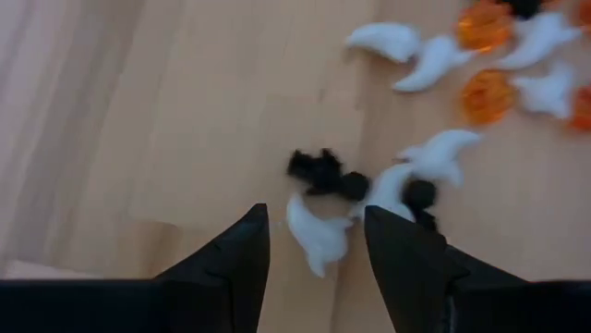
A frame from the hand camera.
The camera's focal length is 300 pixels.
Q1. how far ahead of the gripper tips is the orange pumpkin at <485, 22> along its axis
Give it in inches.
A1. Roughly 2.3 inches.

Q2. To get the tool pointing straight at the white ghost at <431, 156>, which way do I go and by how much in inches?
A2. Right: 1.8 inches, then up: 0.7 inches.

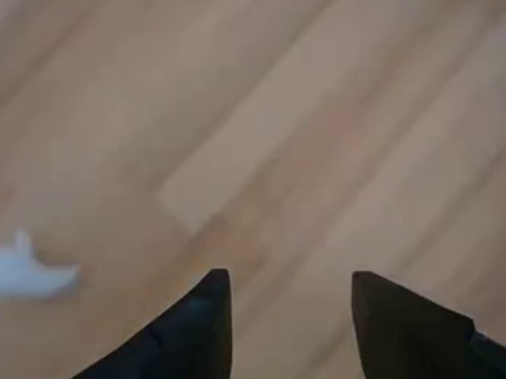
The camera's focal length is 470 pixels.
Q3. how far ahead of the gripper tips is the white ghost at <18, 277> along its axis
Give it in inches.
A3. Roughly 1.9 inches.

